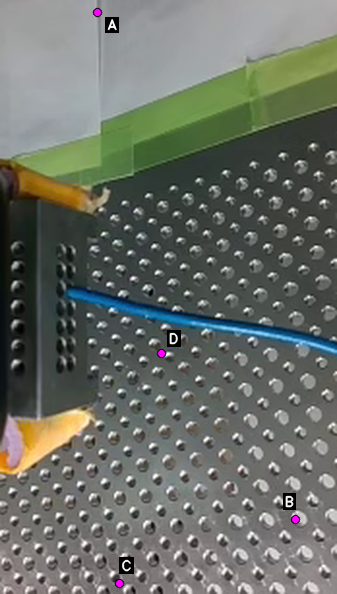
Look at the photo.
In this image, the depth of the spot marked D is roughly 0.408 m.
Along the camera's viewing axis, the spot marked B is 0.360 m out.
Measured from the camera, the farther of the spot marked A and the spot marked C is the spot marked A.
